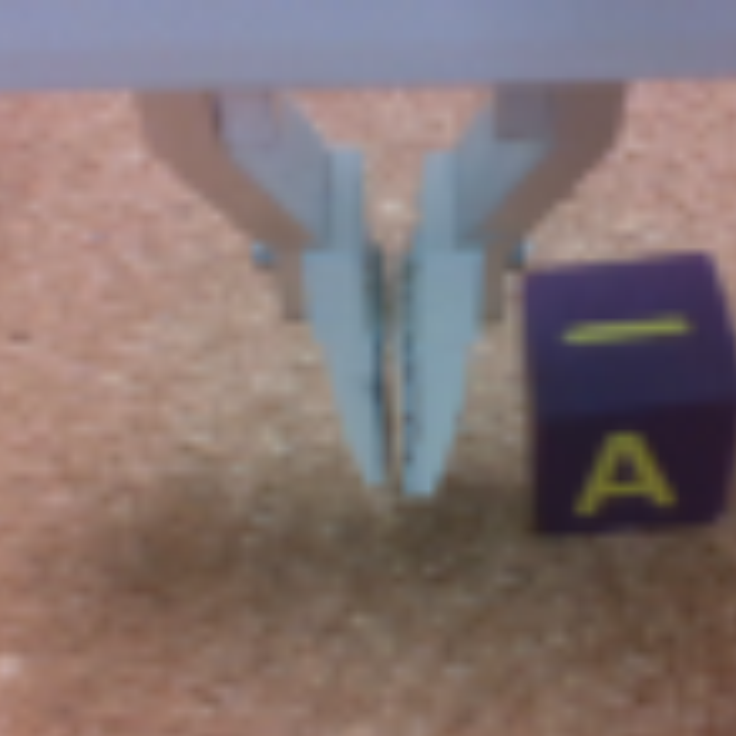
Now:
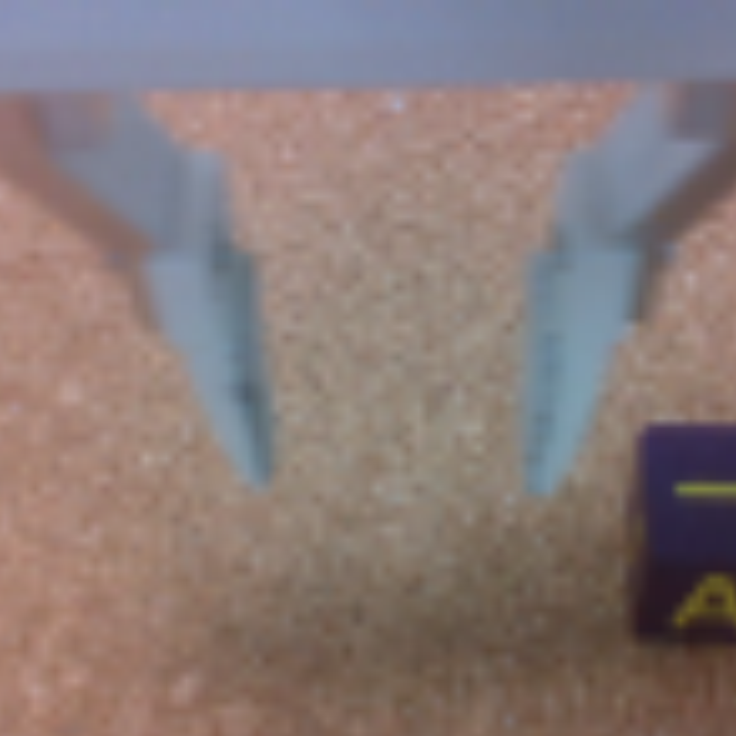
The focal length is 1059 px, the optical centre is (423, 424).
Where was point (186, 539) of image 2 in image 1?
hidden
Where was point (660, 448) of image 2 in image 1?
moved
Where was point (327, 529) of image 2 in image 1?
hidden
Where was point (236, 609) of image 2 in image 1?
hidden
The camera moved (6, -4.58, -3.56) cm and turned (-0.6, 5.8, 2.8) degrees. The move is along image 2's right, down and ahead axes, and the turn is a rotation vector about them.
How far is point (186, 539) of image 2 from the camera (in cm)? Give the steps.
Same point in image 1: hidden, so can't triangulate
Depth: about 26.1 cm
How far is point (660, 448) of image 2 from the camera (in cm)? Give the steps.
Same point in image 1: it moved, so can't triangulate
Depth: about 22.8 cm
